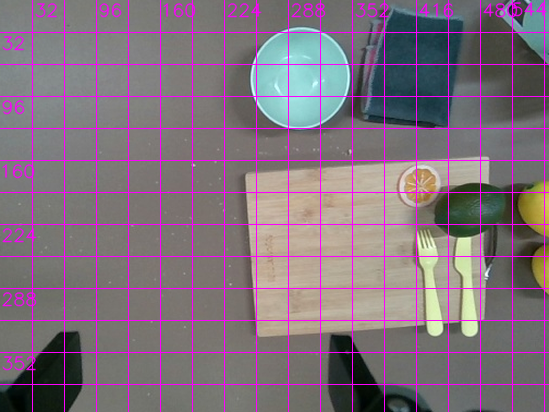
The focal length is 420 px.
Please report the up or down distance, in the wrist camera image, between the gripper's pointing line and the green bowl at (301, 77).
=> Up 0.161m.
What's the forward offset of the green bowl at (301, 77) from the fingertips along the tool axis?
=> 0.404m.
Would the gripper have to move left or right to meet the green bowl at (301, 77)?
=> Right.
